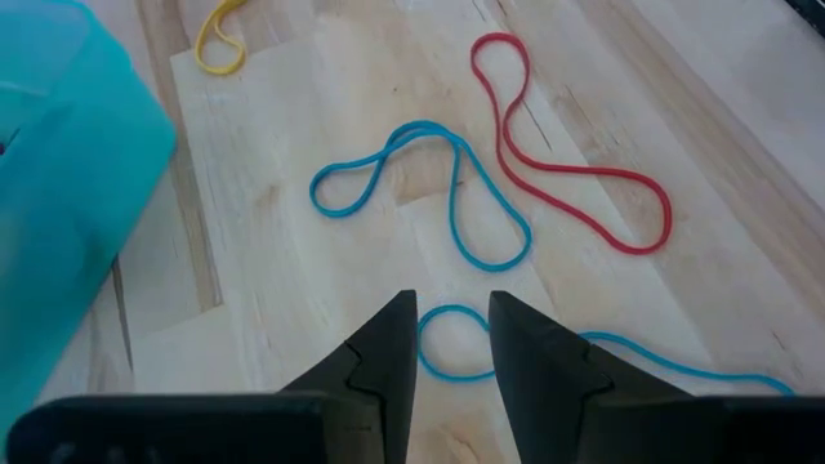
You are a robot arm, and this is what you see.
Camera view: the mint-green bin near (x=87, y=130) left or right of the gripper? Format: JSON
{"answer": "left"}
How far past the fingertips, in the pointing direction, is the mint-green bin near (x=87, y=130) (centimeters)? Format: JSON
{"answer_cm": 7}
